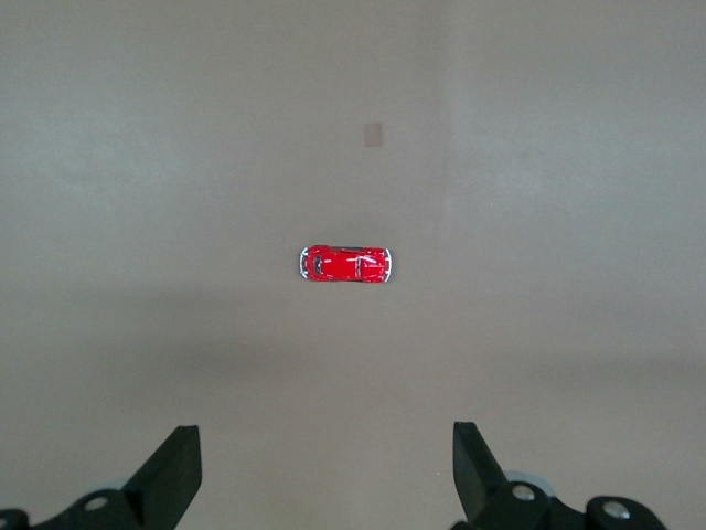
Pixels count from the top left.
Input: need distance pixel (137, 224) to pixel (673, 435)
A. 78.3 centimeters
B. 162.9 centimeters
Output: A
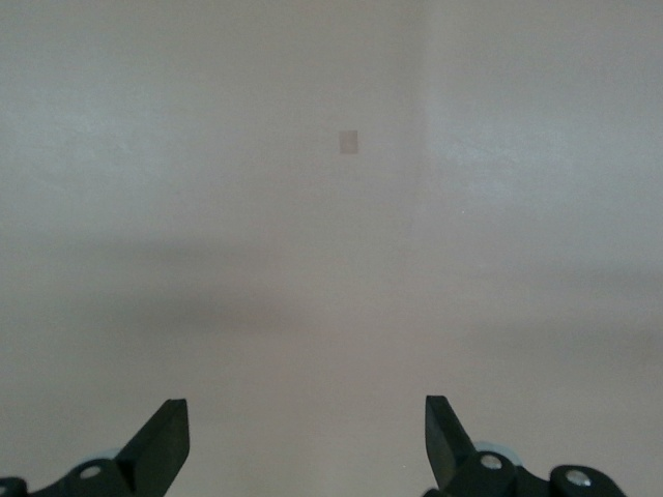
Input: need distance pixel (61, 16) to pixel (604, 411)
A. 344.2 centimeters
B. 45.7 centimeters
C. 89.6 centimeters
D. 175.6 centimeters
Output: C
